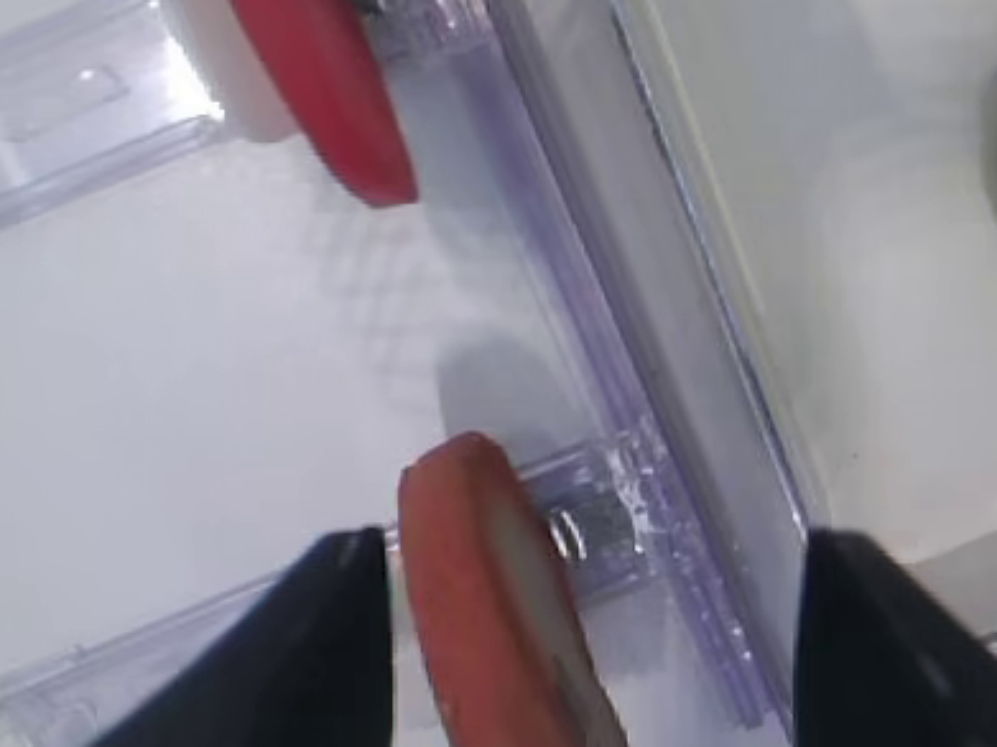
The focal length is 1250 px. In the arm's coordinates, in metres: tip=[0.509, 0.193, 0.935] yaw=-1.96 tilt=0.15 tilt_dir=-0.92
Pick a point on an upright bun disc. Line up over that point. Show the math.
Upright bun disc: at (523, 692)
Going straight down, the gripper lands at: (531, 250)
Error right in the image ≈ -0.005 m
Error up in the image ≈ -0.051 m
Image right, in the arm's axes = (cos(yaw), sin(yaw)) = (cos(-1.96), sin(-1.96)) = (-0.379, -0.925)
Image up, in the arm's axes = (-sin(yaw), cos(yaw)) = (0.925, -0.379)
Move = error right × image right + error up × image up = -0.005 × (-0.379, -0.925) + (-0.051) × (0.925, -0.379) = (-0.045, 0.024) m
New position = tip + move = (0.509, 0.193) + (-0.045, 0.024) = (0.464, 0.217) m
Distance to move = √((-0.045)² + 0.024²) = 0.051 m
Lined up already (within 0.02 m)? 0.051 ≥ 0.02, so no
